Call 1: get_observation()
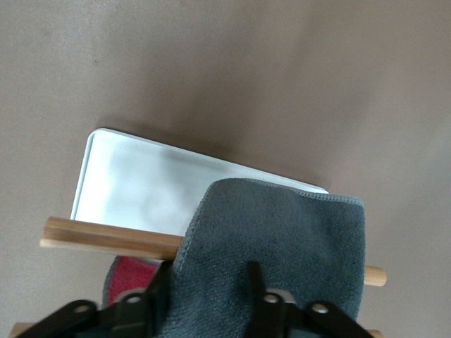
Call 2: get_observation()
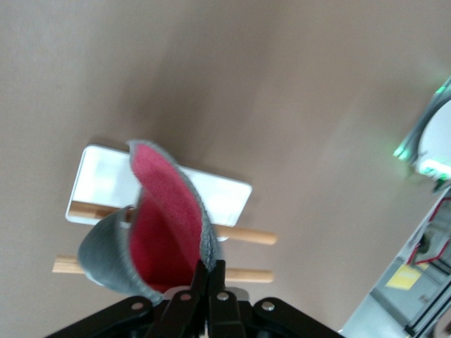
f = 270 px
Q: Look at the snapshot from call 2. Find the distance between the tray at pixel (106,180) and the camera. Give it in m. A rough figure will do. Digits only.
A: 0.34
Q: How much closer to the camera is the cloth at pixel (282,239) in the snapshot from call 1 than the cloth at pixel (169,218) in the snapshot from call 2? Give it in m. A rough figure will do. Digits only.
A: 0.03
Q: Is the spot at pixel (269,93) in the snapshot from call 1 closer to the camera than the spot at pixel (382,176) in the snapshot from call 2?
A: Yes
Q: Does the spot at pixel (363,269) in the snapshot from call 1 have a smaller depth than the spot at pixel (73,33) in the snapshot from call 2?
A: Yes
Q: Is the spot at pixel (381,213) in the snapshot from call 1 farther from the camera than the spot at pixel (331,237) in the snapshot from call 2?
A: No
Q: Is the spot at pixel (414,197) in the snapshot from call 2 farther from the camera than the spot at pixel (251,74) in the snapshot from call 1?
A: Yes
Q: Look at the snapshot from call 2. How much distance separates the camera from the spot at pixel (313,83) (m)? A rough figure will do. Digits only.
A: 0.40
